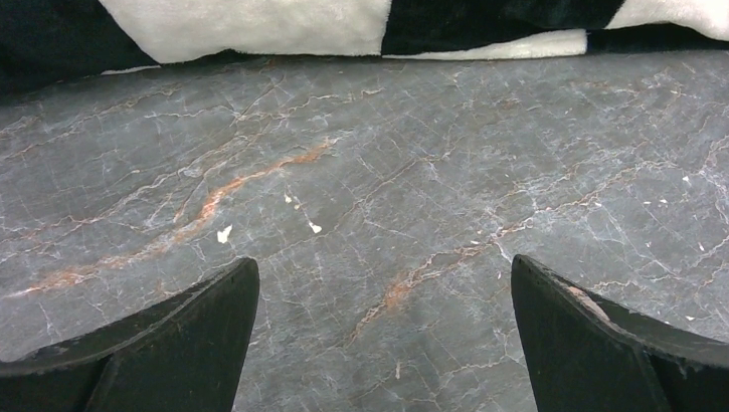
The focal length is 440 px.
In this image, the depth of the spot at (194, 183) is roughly 250 mm.
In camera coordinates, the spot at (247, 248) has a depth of 228 mm.
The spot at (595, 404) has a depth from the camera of 86 mm.
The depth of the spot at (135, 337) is 85 mm.
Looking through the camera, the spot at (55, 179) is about 251 mm away.
